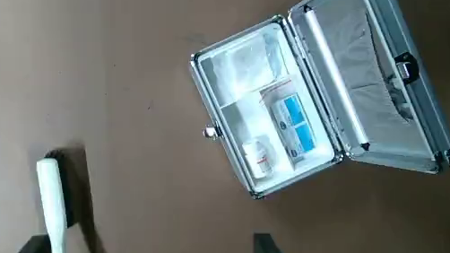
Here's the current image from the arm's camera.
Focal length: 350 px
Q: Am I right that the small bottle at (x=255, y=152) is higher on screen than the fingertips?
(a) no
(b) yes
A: b
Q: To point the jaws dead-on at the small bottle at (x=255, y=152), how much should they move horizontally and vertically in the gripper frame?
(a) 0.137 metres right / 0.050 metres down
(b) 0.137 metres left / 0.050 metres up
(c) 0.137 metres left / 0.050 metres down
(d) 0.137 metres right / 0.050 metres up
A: a
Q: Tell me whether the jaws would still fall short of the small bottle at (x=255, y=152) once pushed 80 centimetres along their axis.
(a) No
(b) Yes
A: a
